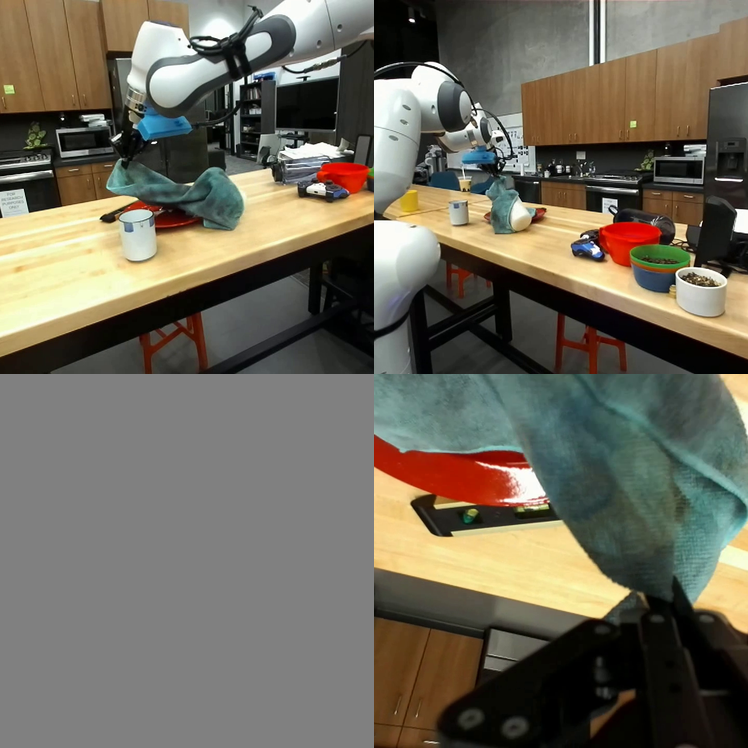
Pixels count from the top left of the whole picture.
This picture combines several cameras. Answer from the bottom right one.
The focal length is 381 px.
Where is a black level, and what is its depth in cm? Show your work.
Location: (488, 516)
Edges: (417, 514), (552, 524)
Apparent size = √((552 − 417)² + (524 − 514)²) = 135 px
True size ≈ 12.0 cm
Depth = focal length × true size / apparent size = 381 × 12.0 / 135 = 33.9 cm
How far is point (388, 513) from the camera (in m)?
0.360
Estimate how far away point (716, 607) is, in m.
0.509
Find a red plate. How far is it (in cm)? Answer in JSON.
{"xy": [456, 477], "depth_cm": 30.0}
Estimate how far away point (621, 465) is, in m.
0.176
